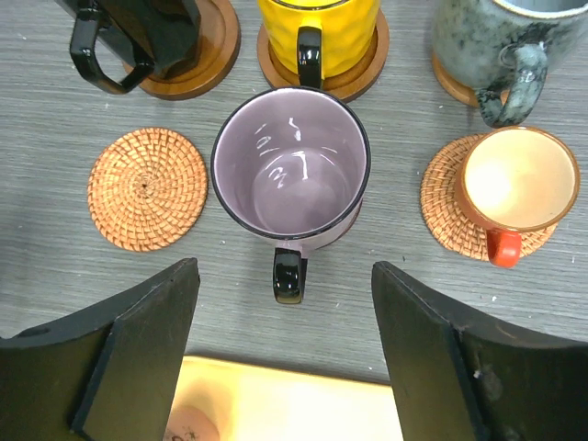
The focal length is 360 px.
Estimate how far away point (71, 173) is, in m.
0.320
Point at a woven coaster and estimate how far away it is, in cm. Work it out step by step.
Pixel: (148, 186)
Endpoints: (102, 234), (192, 144)
Apparent size = √((192 − 102)² + (234 − 144)²) = 127 px
Physical size ≈ 10.6 cm
Distance = focal length × physical size / apparent size = 360 × 10.6 / 127 = 30.0 cm
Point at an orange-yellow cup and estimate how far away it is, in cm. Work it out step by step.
Pixel: (517, 183)
Endpoints: (473, 148), (550, 225)
Apparent size = √((550 − 473)² + (225 − 148)²) = 109 px
Physical size ≈ 6.2 cm
Distance = focal length × physical size / apparent size = 360 × 6.2 / 109 = 20.5 cm
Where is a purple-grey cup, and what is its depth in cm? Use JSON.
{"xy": [290, 160], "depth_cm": 28.8}
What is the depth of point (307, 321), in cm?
27.5
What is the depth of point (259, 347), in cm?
27.7
